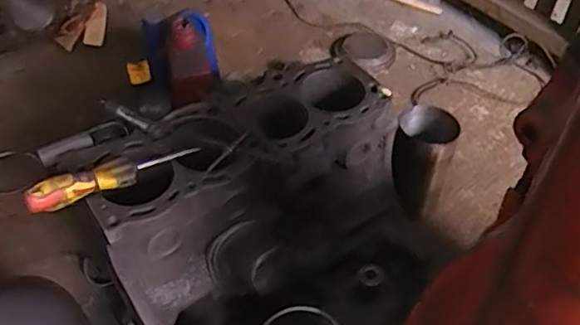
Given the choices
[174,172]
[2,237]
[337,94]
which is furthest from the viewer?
[2,237]

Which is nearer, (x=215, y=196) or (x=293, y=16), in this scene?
(x=215, y=196)

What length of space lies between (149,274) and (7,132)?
56.6 centimetres

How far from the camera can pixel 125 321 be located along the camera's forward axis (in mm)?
838

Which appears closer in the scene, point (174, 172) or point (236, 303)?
point (174, 172)

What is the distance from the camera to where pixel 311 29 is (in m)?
1.347

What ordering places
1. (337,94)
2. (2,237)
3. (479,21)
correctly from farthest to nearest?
1. (479,21)
2. (2,237)
3. (337,94)

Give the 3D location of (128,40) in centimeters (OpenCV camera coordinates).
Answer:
(-35.5, -27.0, 131.4)

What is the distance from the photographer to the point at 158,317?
0.705 metres

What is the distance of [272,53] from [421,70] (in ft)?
1.044

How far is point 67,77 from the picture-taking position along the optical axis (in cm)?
123.1

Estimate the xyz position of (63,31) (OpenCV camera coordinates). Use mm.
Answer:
(-477, -276, 1258)

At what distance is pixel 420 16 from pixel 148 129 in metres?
0.841

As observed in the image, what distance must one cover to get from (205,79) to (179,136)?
28.3 cm

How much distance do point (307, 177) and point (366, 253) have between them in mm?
208

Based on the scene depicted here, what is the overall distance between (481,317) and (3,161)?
99.7 centimetres

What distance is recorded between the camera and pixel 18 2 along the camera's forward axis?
1.221m

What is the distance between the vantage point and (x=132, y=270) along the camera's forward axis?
0.706 metres

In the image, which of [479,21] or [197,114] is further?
[479,21]

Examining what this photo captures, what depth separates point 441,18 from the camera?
1344 mm

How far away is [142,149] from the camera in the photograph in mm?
725

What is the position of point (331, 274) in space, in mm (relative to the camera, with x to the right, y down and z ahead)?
(62, 166, 883)

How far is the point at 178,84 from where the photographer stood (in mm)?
1013
